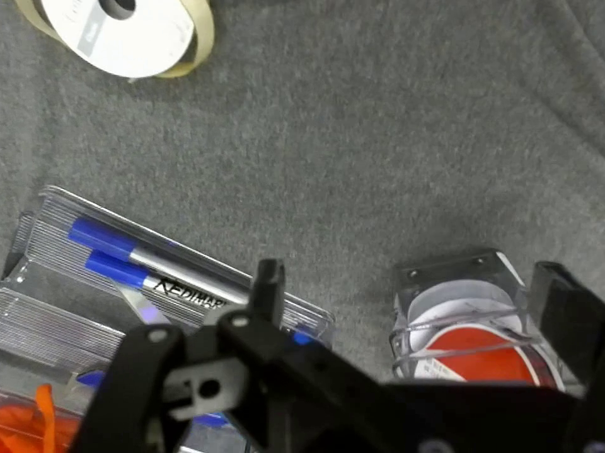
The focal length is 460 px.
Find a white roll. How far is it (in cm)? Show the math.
Pixel: (132, 46)
Edge pixels: (61, 39), (191, 39)
Size in the image = 191 - 61 = 130 px
Actual size ≈ 7.4 cm
Distance = focal length × actual size / size in the image = 460 × 7.4 / 130 = 26.2 cm
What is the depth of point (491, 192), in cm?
33.1
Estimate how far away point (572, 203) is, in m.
0.333
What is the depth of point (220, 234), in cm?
36.5
